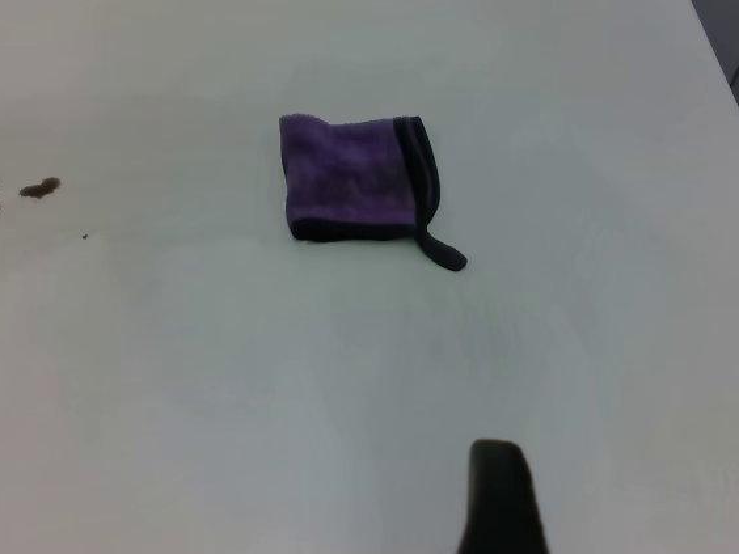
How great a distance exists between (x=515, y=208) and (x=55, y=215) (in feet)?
1.121

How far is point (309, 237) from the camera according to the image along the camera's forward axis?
57.7 cm

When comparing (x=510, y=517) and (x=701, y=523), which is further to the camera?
(x=701, y=523)

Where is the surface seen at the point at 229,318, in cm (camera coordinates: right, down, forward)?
(-9.5, 2.9, 54.4)

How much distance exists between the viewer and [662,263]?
571 millimetres

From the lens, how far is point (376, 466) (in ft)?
1.595

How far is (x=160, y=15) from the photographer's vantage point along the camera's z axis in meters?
0.717

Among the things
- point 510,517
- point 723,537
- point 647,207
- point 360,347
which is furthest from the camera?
point 647,207

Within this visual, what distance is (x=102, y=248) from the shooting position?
1.891 ft

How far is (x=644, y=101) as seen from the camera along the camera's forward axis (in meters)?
0.660

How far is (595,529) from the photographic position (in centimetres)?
46.7

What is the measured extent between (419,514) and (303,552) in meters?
0.071

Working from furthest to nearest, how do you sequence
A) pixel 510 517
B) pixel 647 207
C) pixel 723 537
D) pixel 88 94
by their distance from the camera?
pixel 88 94, pixel 647 207, pixel 723 537, pixel 510 517

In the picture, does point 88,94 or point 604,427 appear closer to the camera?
point 604,427

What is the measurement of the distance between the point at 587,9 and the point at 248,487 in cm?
51.6

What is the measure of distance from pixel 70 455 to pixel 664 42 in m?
0.579

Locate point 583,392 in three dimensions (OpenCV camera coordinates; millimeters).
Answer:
(138, 74, 515)

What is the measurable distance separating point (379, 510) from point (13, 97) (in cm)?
45.3

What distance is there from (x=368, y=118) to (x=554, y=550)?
1.180ft

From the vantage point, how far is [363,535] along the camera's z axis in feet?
1.521

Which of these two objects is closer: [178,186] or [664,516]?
[664,516]

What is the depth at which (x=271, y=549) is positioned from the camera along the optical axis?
45.9 centimetres

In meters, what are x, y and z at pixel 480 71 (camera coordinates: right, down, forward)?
(0.094, -0.175, 0.679)
